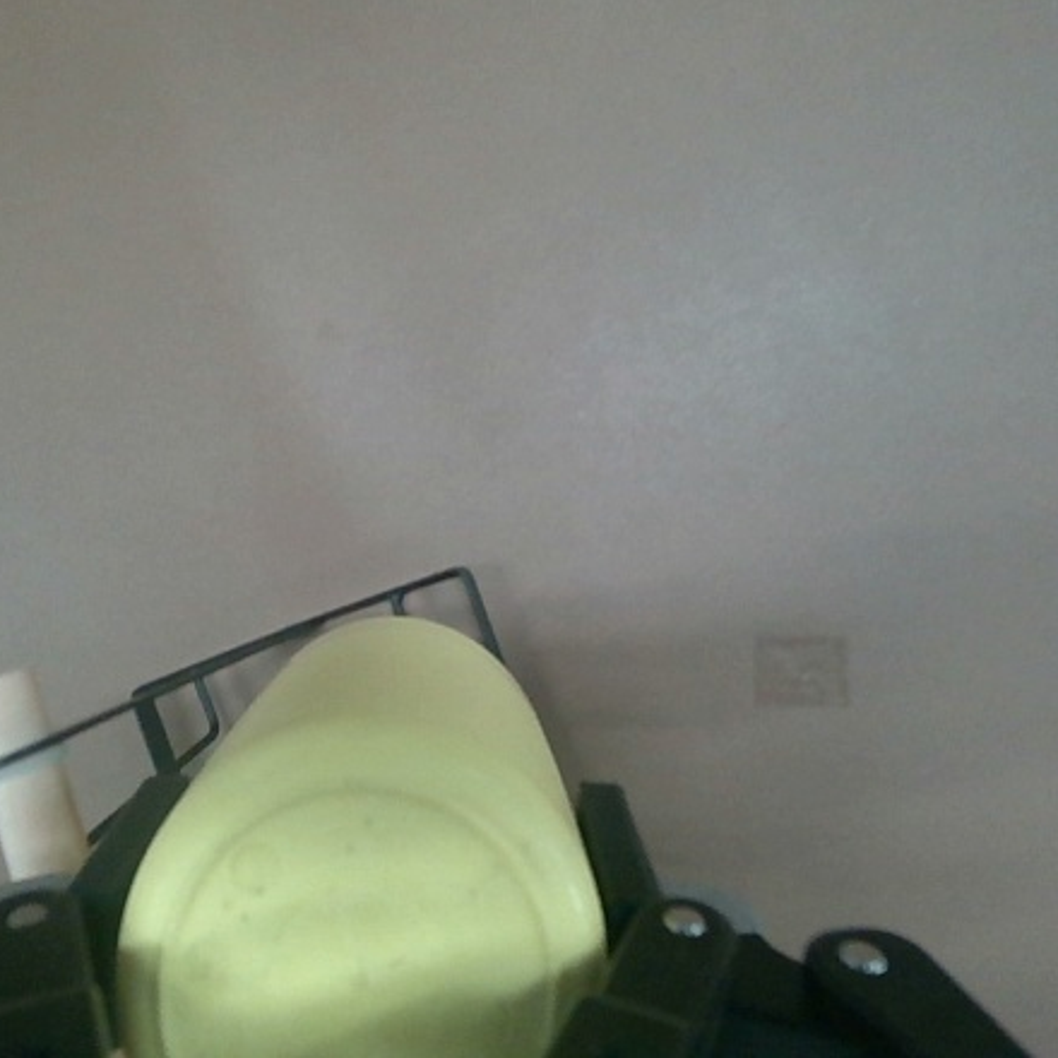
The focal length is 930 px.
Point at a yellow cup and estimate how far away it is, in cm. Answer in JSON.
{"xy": [366, 888], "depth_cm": 11.3}
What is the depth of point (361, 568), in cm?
33.4
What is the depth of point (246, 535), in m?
0.34
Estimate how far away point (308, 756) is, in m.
0.12
